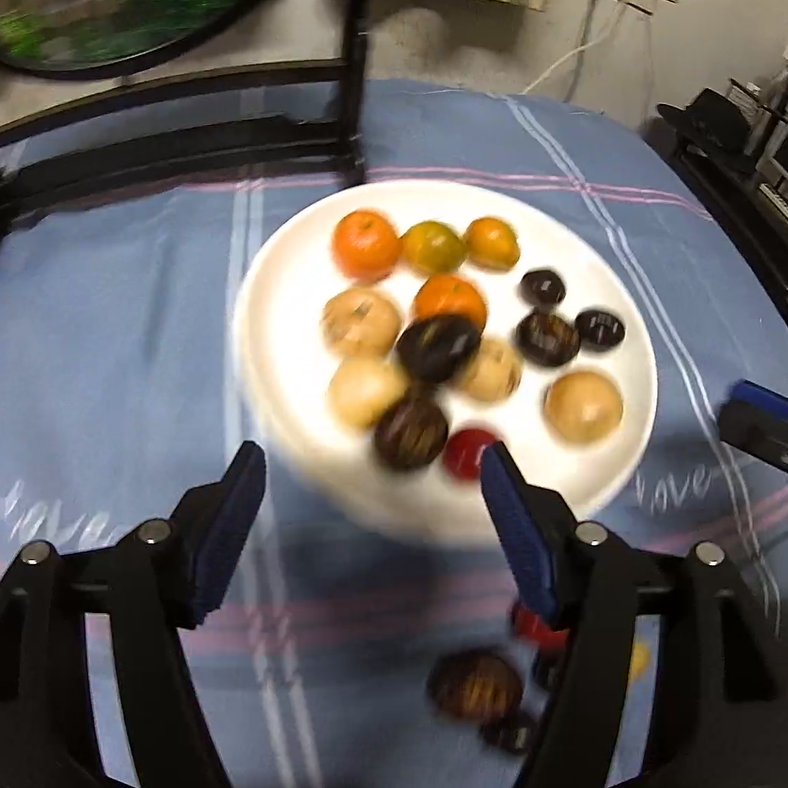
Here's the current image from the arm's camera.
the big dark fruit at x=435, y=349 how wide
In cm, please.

3.8 cm

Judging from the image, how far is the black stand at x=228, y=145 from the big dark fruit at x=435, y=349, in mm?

239 mm

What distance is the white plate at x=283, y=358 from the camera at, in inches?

9.3 in

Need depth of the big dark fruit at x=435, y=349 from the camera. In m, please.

0.197 m

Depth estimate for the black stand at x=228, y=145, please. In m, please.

0.308 m

